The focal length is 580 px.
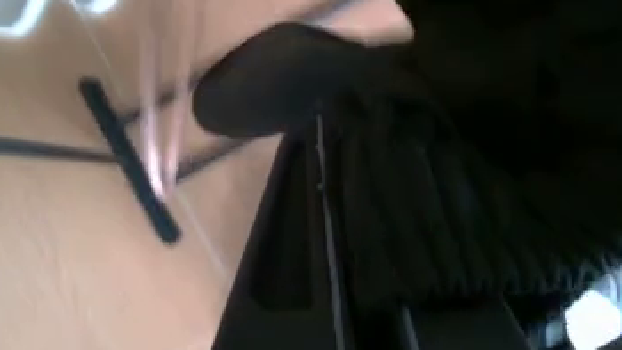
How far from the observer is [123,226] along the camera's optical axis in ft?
4.16

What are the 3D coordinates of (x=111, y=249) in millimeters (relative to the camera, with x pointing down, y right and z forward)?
(160, -436, 1267)

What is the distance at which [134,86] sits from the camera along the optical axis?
126.8 centimetres

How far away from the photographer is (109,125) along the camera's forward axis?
1.24m

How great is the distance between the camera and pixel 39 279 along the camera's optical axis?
1.26 meters

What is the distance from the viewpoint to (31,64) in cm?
126.2

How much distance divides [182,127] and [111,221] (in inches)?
10.12

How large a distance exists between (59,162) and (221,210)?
1.210 ft

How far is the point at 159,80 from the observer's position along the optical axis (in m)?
1.27

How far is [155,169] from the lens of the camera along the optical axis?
4.156ft

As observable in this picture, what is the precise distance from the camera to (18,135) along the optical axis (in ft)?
4.13

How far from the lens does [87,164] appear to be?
4.159ft

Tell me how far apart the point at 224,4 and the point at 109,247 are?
58.9cm

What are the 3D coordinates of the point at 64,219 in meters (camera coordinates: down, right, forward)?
(0.095, -0.539, 1.266)

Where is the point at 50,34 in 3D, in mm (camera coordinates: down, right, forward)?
(-310, -574, 1264)

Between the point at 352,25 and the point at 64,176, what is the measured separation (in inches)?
27.93

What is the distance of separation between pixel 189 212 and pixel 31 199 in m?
0.35

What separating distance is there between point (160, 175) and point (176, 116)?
0.13m
